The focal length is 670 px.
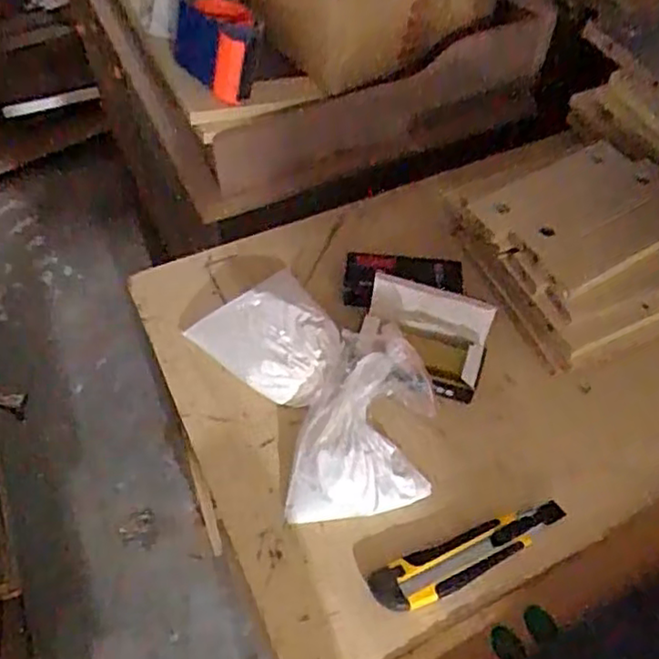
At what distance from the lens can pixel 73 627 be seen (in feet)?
4.229

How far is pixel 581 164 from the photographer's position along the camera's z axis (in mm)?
717

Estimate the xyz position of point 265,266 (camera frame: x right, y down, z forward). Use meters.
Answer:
(-0.071, -0.070, 0.736)

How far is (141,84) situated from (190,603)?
3.182 ft

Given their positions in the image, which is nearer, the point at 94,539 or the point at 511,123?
the point at 511,123

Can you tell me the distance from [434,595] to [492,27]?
68.6 centimetres

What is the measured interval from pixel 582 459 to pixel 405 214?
32.1 cm

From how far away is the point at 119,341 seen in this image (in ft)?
5.752

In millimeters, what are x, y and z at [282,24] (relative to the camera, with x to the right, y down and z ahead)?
(-58, -380, 831)

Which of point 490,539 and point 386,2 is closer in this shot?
point 490,539

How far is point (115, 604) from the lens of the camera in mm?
1315

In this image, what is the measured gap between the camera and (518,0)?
83.2 cm

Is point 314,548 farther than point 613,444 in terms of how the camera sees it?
No

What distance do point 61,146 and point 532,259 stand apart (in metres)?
1.519

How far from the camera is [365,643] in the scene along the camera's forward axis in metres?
0.521

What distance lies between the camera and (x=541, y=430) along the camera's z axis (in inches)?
24.67

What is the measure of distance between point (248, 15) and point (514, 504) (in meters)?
0.632

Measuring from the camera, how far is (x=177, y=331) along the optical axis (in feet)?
2.266

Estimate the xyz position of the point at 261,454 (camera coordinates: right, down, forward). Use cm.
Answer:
(-6.3, 11.6, 61.5)

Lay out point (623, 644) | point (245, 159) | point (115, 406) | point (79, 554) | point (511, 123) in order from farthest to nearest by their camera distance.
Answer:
point (115, 406) → point (79, 554) → point (511, 123) → point (245, 159) → point (623, 644)

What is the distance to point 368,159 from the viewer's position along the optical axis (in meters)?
0.887

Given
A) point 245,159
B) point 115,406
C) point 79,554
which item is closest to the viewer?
point 245,159

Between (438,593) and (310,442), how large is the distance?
0.530 feet
